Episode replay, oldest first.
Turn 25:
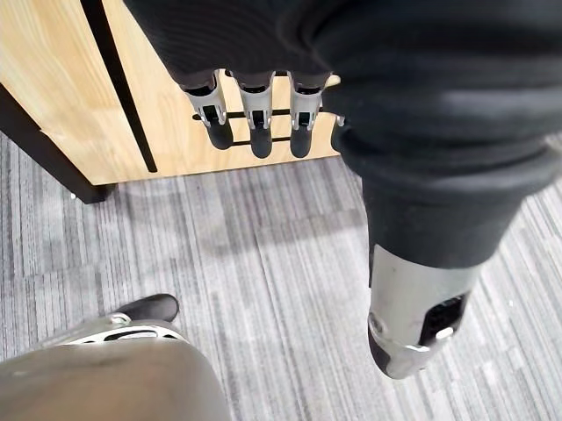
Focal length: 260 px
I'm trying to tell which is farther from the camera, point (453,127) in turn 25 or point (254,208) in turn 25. Point (254,208) in turn 25
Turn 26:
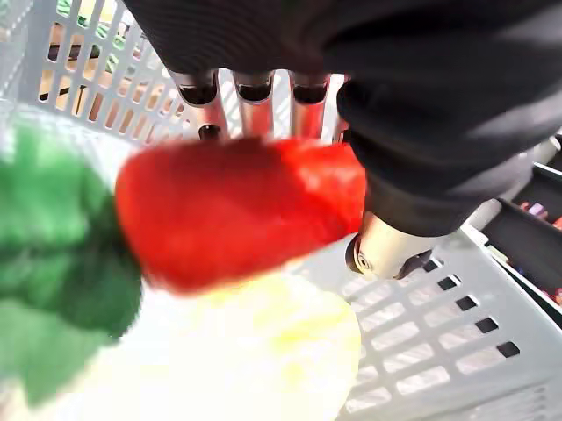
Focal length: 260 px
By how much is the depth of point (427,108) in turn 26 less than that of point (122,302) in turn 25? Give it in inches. 19.3 inches
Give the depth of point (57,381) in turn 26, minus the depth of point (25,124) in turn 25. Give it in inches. -8.3 inches
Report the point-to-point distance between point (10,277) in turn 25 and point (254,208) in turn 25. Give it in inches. 19.9 inches
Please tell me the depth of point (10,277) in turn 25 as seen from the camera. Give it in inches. 20.2 inches
